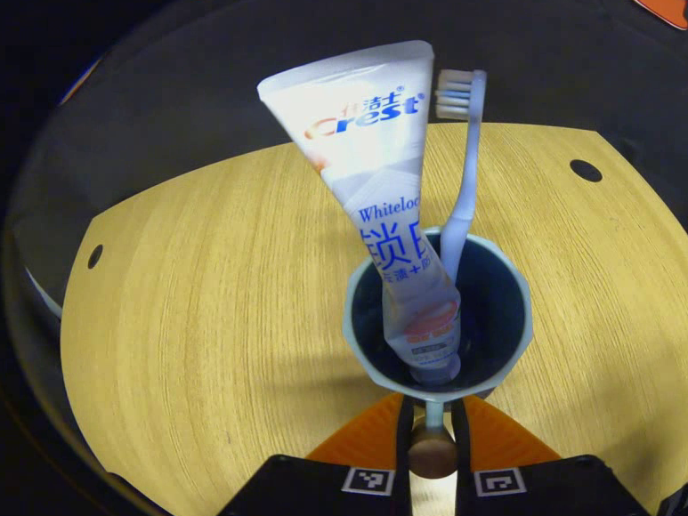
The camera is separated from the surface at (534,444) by 2.5 in.
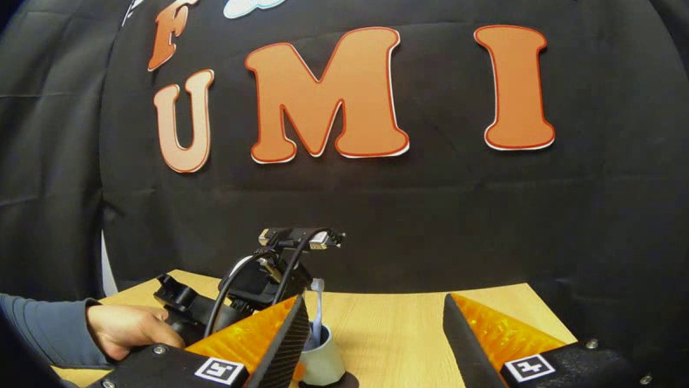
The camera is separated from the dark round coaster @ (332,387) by 13.5 in.
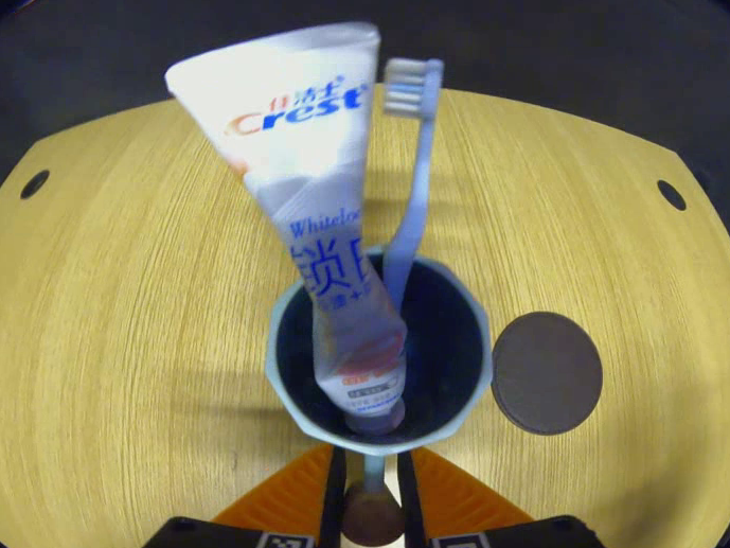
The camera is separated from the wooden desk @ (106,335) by 8.3 in.
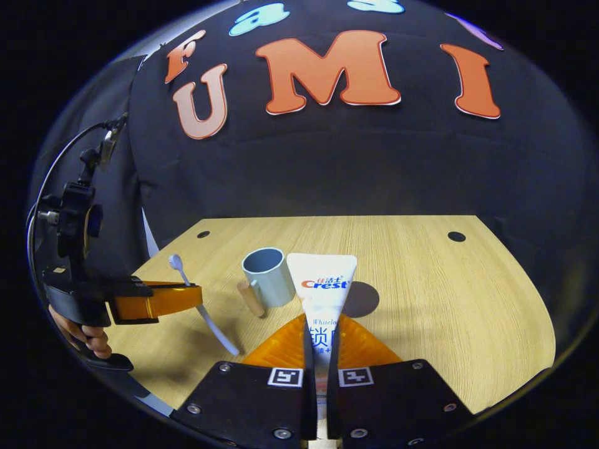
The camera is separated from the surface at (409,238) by 18.0 in.
